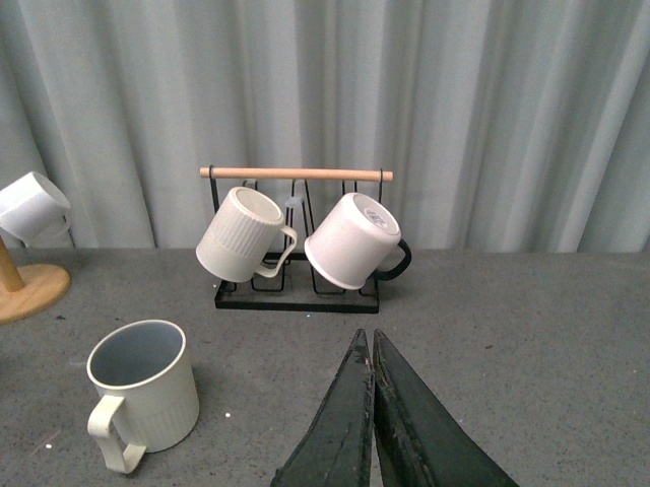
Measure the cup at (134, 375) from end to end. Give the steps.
Actual span: about 11.7 cm
Endpoints: (124, 326), (150, 451)
Apparent span = sqrt((150 - 124)^2 + (451 - 326)^2) = 128 px
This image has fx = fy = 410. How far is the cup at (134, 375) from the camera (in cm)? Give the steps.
Distance from the camera = focal length * actual span / apparent span = 410 * 11.7 / 128 = 37.5 cm
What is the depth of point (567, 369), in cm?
46.3
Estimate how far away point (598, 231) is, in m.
0.70
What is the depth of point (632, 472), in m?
0.36
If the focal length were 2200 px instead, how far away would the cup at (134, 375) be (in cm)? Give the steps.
Distance from the camera = focal length * actual span / apparent span = 2200 * 11.7 / 128 = 201.1 cm
